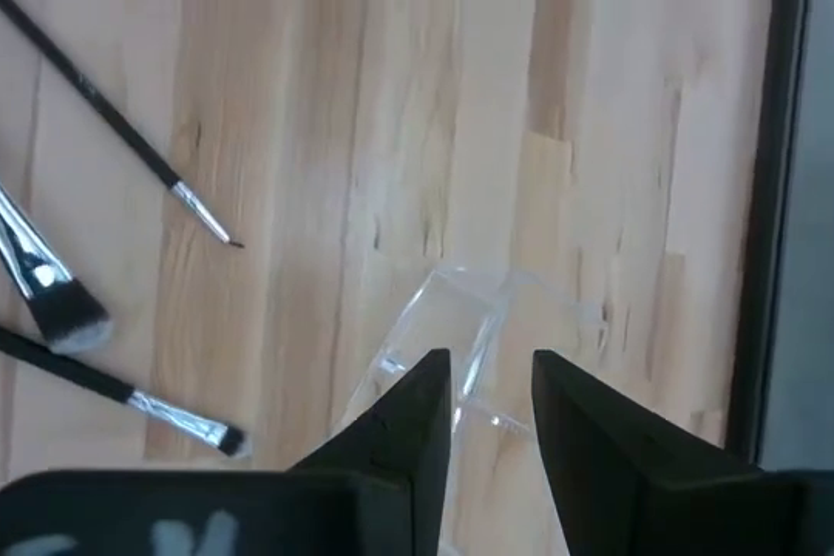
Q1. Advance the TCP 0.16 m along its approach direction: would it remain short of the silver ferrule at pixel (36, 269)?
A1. no

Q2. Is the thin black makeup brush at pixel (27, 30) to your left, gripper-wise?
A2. yes

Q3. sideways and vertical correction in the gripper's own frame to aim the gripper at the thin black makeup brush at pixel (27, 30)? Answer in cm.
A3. Shift 15.9 cm left and 7.7 cm up.

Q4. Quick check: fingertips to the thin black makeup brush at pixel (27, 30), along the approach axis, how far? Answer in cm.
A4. 10.1 cm in the pointing direction.

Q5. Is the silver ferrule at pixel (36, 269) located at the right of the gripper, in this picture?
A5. no

